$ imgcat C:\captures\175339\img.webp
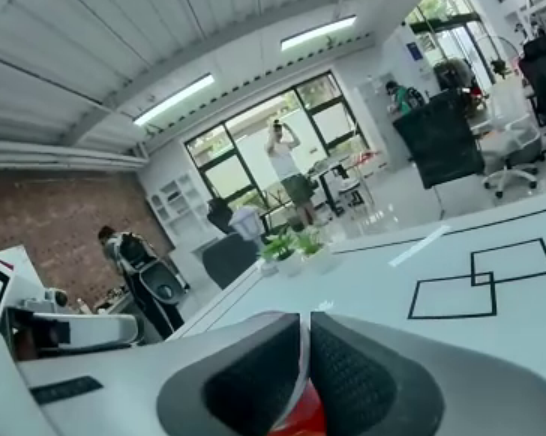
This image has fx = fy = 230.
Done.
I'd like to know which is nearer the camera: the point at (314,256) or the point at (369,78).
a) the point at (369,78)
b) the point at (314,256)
b) the point at (314,256)
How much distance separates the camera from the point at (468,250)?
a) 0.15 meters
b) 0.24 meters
b) 0.24 meters
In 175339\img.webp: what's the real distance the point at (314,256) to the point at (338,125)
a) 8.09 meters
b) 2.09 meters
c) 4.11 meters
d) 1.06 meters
c) 4.11 meters
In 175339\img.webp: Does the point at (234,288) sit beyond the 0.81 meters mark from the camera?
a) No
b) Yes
a) No
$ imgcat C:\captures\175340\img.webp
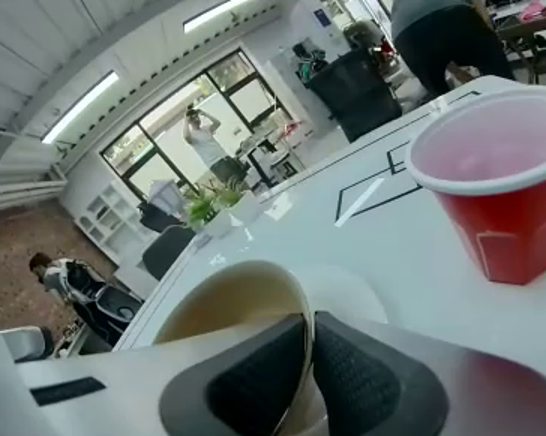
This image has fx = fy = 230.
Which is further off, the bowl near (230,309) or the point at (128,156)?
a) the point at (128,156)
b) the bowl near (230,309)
a) the point at (128,156)
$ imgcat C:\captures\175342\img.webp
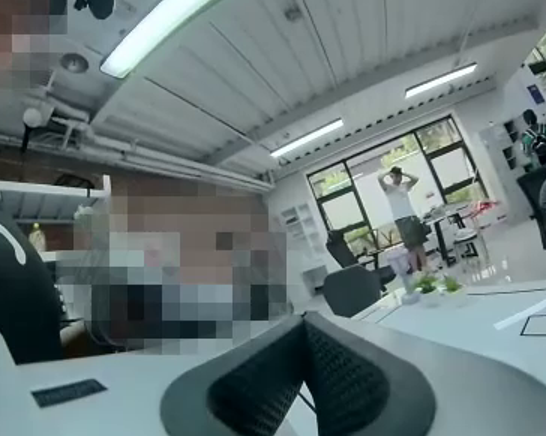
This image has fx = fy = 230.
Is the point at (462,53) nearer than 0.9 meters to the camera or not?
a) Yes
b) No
b) No
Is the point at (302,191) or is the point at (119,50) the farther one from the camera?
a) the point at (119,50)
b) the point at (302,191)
b) the point at (302,191)
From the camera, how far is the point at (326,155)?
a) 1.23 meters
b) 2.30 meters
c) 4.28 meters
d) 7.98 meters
c) 4.28 meters
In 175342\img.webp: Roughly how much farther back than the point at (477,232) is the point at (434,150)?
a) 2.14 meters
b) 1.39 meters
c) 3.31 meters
b) 1.39 meters
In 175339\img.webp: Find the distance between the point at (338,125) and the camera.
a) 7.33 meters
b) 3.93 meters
b) 3.93 meters
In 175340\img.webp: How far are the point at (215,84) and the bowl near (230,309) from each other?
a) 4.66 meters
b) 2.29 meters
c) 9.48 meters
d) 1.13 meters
a) 4.66 meters
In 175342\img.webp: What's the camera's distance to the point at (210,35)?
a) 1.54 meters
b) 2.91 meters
a) 1.54 meters
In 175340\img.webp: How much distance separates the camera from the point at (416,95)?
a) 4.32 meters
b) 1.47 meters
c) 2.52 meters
b) 1.47 meters
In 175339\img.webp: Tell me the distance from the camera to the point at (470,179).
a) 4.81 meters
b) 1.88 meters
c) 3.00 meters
b) 1.88 meters
